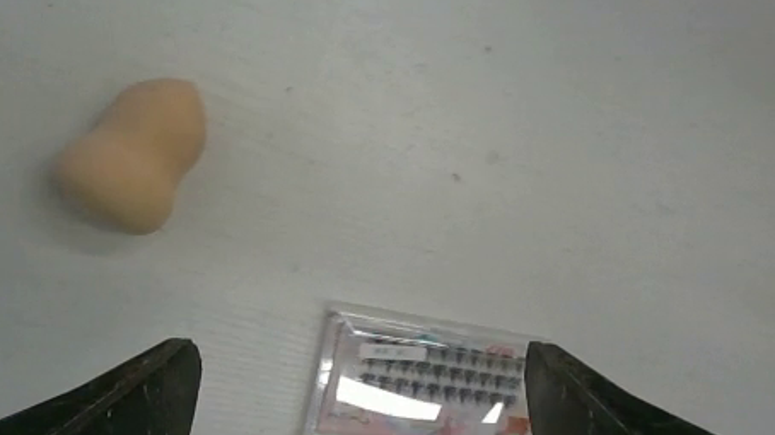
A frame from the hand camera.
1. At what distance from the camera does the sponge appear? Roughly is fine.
about 0.21 metres
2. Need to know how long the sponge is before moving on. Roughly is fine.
about 0.05 metres
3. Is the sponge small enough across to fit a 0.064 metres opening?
yes
